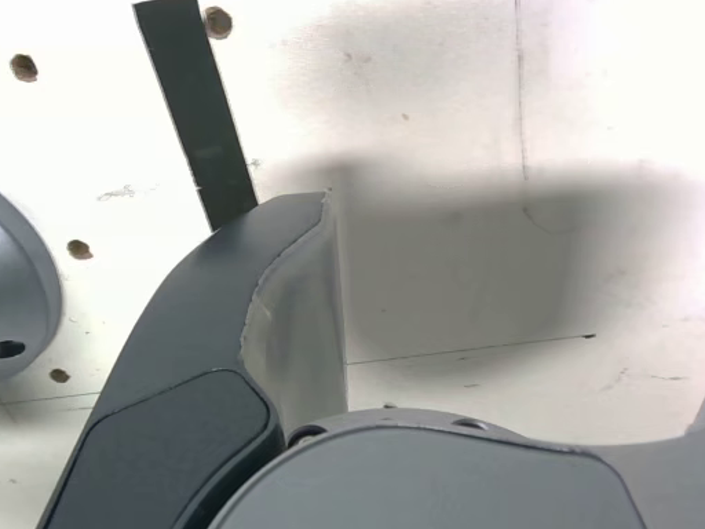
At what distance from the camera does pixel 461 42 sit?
0.16 metres

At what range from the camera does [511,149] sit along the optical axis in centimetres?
18.0

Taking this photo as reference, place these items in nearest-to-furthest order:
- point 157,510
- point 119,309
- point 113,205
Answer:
point 157,510 < point 113,205 < point 119,309

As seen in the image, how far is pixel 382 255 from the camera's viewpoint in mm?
202

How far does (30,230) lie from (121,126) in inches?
2.22

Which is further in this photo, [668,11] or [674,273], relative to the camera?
[674,273]

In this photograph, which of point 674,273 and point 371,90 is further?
point 674,273

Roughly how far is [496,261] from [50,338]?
17.9 centimetres

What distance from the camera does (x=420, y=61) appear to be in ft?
0.54

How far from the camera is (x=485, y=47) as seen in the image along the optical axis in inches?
6.38

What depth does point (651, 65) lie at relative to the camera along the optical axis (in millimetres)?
166

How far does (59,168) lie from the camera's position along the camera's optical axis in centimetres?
18.0

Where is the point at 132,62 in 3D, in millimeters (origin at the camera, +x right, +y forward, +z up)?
(-68, 162, 63)

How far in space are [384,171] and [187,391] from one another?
12.4cm

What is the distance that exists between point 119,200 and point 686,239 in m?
0.20

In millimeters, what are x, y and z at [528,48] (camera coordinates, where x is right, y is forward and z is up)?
(53, 163, 65)

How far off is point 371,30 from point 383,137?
33mm

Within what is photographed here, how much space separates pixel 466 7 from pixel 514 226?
77 millimetres

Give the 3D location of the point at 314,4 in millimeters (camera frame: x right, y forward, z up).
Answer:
(-11, 155, 76)

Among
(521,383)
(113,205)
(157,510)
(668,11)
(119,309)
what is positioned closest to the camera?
(157,510)

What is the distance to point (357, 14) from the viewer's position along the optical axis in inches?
6.15

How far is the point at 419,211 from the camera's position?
0.629ft

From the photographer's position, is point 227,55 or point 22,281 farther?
point 22,281
